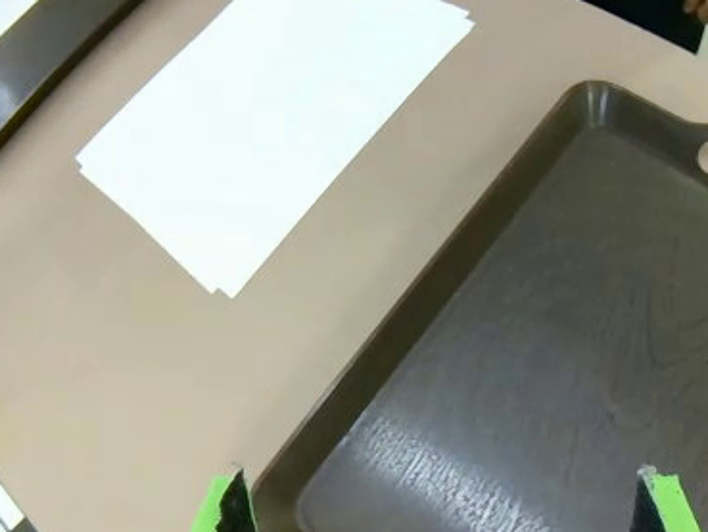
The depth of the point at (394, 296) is 46 cm.
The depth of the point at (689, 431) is 38 cm.
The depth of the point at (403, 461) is 42 cm.
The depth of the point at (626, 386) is 40 cm.
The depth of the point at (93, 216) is 56 cm.
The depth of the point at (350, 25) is 57 cm.
